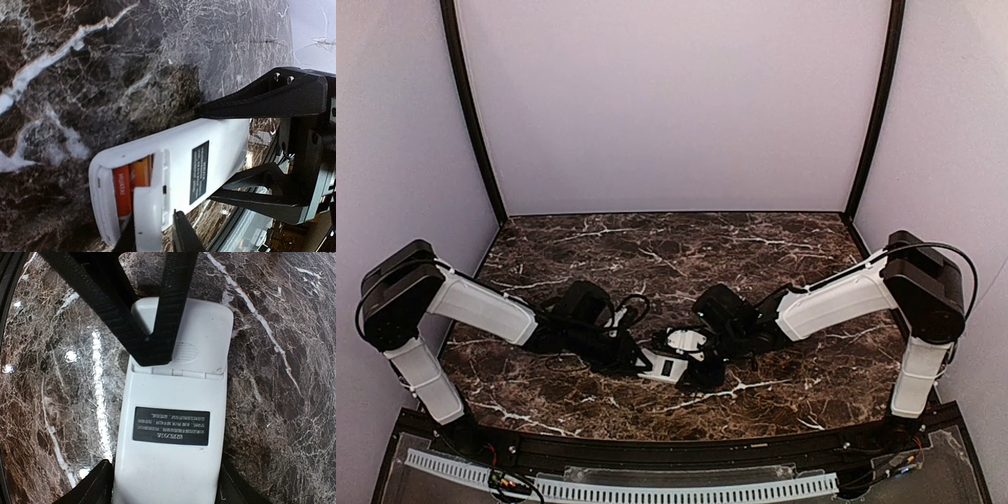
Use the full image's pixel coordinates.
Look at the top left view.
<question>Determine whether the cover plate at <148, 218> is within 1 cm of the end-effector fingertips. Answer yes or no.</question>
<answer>No.</answer>
